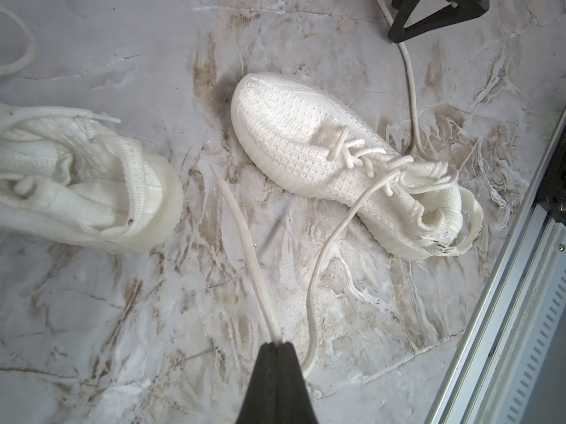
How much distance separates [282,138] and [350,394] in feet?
0.794

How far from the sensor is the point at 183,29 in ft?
0.697

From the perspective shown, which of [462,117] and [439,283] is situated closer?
[439,283]

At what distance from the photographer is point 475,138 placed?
0.303 meters

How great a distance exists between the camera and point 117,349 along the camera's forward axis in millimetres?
182

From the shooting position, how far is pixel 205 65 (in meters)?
0.216

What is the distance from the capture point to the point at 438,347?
0.886 feet

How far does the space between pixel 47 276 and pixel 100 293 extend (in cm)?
3.8

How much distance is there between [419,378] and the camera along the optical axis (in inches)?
10.26

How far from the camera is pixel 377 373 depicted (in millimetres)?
246

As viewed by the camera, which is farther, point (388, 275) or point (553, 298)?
point (553, 298)

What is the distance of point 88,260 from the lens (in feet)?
0.594

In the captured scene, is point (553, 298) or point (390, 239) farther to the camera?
point (553, 298)

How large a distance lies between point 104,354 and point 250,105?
0.217 metres

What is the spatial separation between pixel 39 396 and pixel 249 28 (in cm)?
33.2

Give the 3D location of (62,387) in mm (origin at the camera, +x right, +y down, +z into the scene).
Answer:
(-167, 124, 171)

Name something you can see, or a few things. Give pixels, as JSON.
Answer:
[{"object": "lace strand", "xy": [252, 257]}]

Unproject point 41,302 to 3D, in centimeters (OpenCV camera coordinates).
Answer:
(-18.0, 6.3, 17.1)
